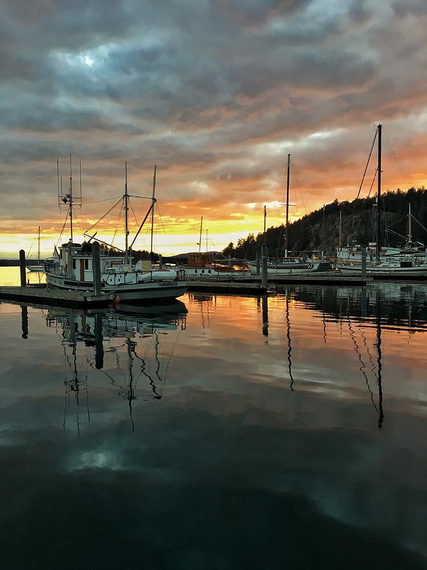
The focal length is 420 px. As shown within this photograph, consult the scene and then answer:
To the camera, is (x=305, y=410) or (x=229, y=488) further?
(x=305, y=410)

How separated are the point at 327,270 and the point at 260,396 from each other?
61.5 m

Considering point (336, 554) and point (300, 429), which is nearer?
point (336, 554)

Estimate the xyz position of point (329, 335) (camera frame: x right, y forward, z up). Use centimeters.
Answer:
(491, 1781, -215)

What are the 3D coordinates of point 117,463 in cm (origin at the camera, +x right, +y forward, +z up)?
(-151, 661, -280)

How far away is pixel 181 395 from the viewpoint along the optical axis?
396 inches

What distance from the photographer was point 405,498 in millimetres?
5582

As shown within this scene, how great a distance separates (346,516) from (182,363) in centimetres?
863

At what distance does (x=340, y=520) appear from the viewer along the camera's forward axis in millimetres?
5164

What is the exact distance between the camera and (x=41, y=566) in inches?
176

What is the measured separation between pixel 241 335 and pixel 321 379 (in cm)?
776

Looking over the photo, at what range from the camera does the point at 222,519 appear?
205 inches

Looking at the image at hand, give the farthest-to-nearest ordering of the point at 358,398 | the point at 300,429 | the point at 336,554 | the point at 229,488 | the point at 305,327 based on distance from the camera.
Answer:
the point at 305,327
the point at 358,398
the point at 300,429
the point at 229,488
the point at 336,554

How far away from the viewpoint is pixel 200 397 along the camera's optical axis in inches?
390

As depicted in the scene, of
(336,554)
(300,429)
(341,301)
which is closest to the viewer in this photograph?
(336,554)

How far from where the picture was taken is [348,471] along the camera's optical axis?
630cm

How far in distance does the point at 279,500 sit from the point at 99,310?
82.0 feet

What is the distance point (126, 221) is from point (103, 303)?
1119cm

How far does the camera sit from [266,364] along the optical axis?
42.7ft

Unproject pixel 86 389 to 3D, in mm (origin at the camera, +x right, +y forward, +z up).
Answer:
(-3201, 10672, -2633)

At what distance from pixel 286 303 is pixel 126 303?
12.2m

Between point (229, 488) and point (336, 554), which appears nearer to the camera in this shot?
point (336, 554)

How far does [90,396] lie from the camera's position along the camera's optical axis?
10109 millimetres
